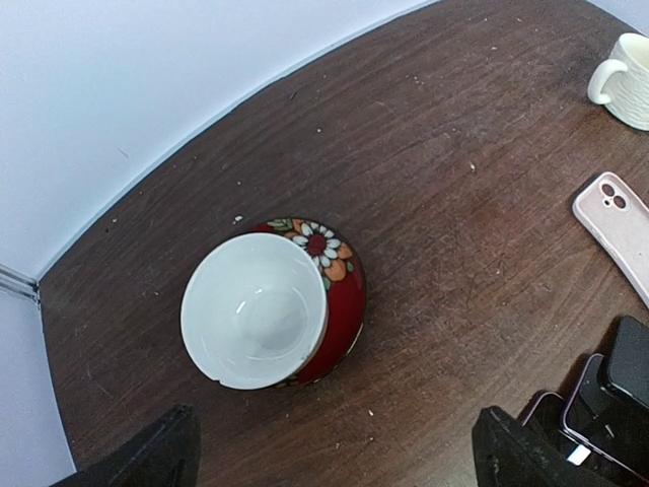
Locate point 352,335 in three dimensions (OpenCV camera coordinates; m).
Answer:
(0.014, 0.063, 0.259)

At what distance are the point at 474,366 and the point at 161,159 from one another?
46.9 cm

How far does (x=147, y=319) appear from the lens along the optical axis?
338 millimetres

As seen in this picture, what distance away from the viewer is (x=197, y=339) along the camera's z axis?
0.243 meters

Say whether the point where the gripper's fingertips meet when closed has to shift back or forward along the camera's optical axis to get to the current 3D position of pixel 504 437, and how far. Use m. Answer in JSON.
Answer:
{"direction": "back", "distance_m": 0.019}

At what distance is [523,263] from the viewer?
10.67 inches

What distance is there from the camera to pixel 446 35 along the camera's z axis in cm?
41.3

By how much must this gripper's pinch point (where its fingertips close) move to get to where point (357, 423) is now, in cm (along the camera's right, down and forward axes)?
(1.8, 8.4, 16.0)

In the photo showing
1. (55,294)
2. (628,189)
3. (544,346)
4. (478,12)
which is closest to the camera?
(544,346)

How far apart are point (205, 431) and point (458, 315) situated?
253 mm

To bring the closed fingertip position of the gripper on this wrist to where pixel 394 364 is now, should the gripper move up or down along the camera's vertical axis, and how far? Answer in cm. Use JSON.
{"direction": "down", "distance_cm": 3.7}

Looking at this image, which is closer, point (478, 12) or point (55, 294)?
point (55, 294)

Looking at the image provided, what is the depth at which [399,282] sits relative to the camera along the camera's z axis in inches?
11.51

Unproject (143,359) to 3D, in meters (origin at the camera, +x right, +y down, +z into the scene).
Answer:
(-0.207, 0.115, 0.320)

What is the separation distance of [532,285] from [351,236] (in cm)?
17.3

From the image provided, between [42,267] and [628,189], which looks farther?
[42,267]

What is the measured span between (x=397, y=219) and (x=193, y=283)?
7.47 inches

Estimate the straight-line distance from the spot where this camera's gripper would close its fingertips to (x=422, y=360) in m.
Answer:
0.186

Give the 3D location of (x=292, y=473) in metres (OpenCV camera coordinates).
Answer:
(-0.035, 0.185, 0.246)

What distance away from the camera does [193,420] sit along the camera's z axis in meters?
0.093

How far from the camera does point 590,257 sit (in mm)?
256

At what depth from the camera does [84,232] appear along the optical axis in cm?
42.7

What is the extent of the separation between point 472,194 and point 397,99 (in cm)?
15.5

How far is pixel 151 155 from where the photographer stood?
1.455 feet

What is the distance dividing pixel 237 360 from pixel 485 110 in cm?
36.5

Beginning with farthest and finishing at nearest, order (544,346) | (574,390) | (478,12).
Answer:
(478,12) > (544,346) > (574,390)
